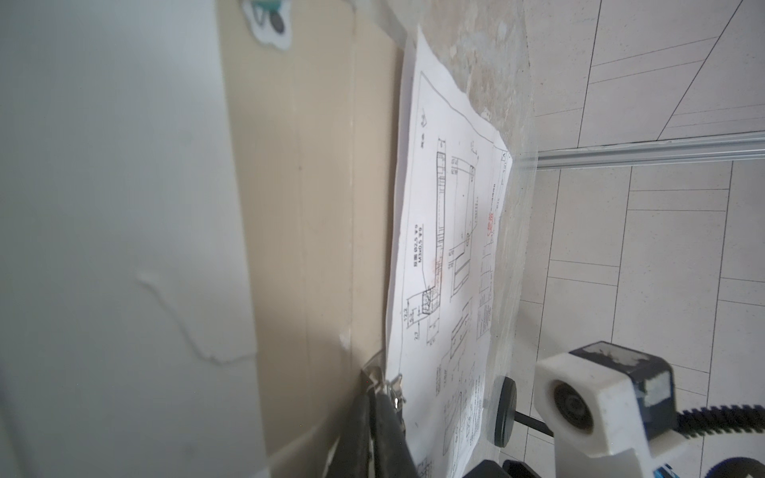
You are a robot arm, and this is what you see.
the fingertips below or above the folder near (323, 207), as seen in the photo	Below
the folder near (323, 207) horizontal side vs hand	Left
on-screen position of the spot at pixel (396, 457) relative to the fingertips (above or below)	Below
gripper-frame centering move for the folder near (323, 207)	0.5 inches left; 2.5 inches up
